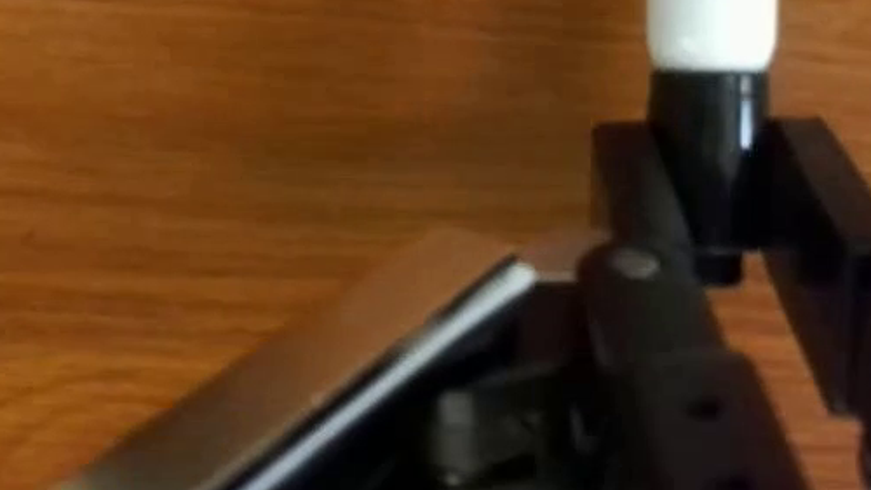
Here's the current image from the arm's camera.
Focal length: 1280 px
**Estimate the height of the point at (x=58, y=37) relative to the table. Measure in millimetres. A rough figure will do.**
0

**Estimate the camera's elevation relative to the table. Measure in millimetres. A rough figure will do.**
207

